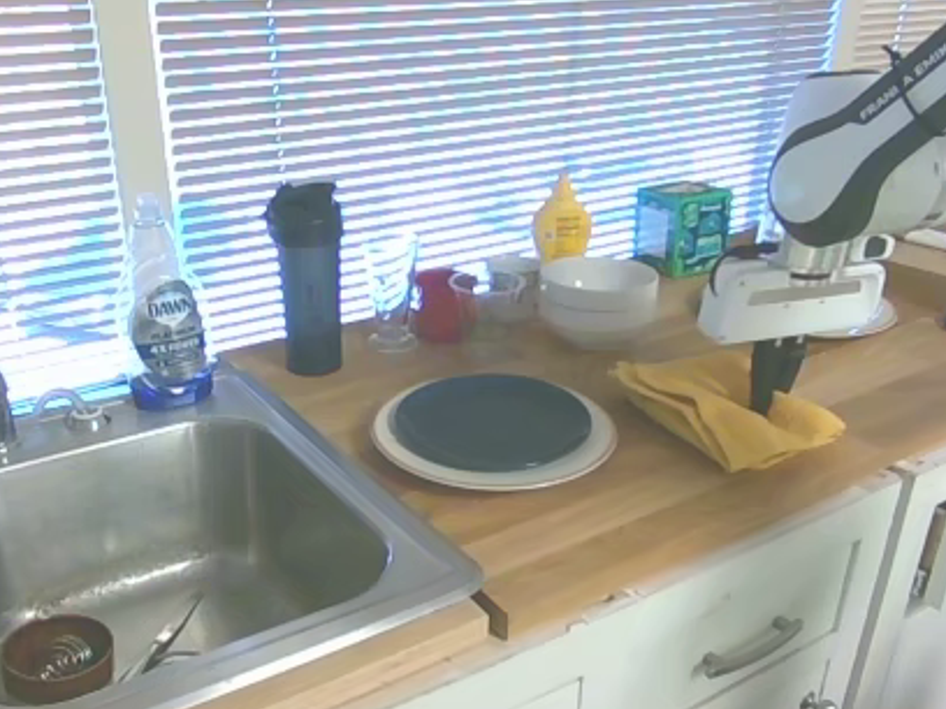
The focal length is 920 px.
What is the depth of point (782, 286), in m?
0.903
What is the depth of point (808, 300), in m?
0.918
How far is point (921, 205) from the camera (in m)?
0.756
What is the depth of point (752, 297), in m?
0.898
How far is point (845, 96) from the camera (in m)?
0.813
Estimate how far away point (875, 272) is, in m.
0.923
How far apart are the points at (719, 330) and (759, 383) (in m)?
0.113
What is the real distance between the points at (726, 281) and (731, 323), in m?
0.043
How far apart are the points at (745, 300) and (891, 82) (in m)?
0.252
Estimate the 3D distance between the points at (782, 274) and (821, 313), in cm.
7.6
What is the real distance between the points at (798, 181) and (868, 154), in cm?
5.6
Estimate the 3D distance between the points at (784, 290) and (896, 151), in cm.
23.2
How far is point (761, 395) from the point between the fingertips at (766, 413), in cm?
2.8
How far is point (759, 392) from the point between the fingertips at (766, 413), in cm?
2.9
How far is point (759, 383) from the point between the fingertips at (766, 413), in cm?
4.0
